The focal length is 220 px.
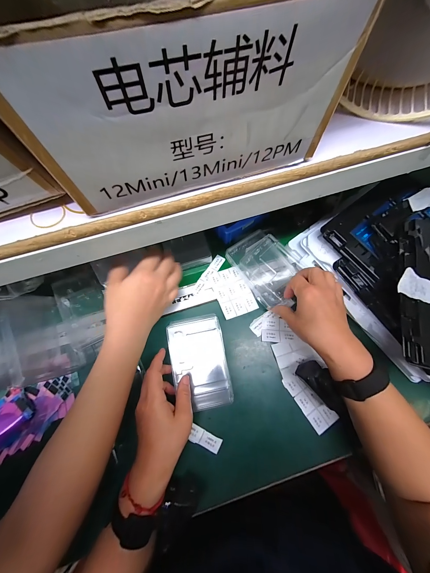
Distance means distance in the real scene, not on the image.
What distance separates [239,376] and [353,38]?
1.276 ft

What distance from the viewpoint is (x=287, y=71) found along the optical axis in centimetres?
13.2

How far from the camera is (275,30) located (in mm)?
111

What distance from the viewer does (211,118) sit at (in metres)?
0.142

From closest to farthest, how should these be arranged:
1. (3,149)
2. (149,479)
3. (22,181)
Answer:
(3,149), (22,181), (149,479)

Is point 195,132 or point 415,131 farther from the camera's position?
point 415,131

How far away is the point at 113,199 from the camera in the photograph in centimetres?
18.1

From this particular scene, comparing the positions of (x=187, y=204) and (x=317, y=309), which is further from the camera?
(x=317, y=309)

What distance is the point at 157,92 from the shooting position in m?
0.120

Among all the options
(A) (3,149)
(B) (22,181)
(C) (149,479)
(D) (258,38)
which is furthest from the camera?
(C) (149,479)

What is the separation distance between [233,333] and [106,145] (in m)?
0.321

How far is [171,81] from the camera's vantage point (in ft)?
0.385

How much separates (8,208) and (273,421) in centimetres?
42.5

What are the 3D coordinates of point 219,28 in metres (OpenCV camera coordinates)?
(0.002, -0.124, 0.104)

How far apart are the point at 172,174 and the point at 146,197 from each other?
0.033 meters

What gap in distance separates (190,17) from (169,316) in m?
0.354

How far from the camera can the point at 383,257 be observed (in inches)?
13.91

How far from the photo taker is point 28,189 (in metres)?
0.170

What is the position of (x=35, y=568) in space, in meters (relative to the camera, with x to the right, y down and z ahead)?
(-0.160, 0.251, 0.192)

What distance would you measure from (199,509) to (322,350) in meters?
0.278

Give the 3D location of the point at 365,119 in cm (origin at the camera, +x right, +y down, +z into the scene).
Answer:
(16.1, -17.9, 23.1)

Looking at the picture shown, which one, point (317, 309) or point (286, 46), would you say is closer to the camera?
point (286, 46)

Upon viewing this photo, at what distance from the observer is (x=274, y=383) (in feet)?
1.201
